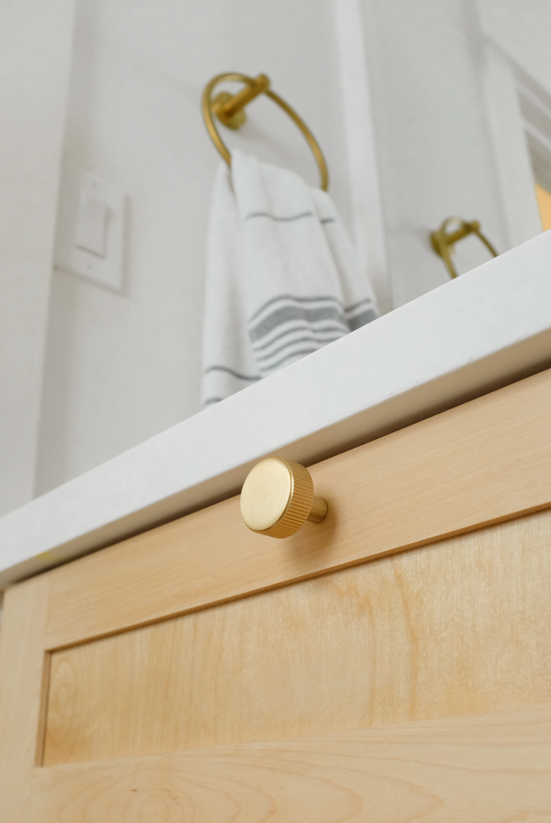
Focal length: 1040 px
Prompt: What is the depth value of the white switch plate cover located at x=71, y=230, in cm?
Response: 103.3

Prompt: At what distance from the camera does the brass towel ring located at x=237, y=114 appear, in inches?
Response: 48.2

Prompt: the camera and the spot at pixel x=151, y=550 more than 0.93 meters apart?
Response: no

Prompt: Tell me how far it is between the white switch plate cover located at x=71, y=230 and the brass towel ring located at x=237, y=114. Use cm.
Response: 30.0

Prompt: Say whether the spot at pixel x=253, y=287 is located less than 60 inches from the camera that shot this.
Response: yes

